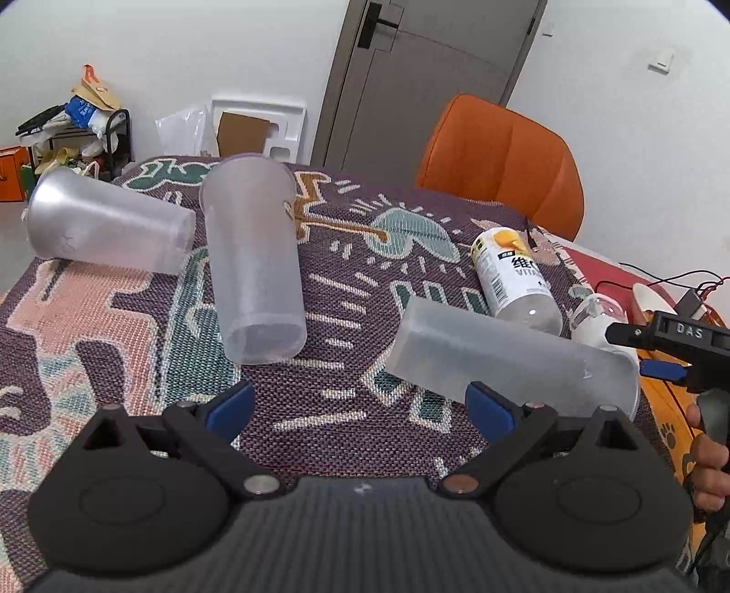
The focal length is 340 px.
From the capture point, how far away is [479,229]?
43.0 centimetres

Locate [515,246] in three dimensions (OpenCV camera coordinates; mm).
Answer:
(151, -58, 308)

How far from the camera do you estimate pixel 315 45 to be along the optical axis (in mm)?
1168

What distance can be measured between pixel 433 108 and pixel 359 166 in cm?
47.7

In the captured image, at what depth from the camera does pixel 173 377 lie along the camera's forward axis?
0.630ft

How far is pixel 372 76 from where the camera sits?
1292mm

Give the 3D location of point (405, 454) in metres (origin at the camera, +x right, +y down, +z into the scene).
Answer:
(0.028, 0.095, 0.201)

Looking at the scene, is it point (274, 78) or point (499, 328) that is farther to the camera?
point (274, 78)

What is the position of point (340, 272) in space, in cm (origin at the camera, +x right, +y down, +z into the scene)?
(-1.9, -2.9, 30.5)

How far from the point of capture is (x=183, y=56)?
108.4cm

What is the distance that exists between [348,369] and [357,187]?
28.3cm

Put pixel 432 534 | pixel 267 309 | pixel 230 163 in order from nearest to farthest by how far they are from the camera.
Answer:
pixel 432 534 < pixel 267 309 < pixel 230 163

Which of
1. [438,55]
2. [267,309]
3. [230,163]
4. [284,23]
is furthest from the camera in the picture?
[438,55]

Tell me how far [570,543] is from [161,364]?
0.754 ft

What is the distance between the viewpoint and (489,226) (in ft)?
1.480

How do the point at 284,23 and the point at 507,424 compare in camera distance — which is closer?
the point at 507,424

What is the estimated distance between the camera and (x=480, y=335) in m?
0.208

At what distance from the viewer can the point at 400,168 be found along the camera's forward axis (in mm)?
1651

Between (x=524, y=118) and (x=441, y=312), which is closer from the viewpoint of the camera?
(x=441, y=312)

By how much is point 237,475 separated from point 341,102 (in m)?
1.632

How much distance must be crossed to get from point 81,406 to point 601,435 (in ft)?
0.851

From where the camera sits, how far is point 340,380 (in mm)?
227

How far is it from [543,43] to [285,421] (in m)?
1.792
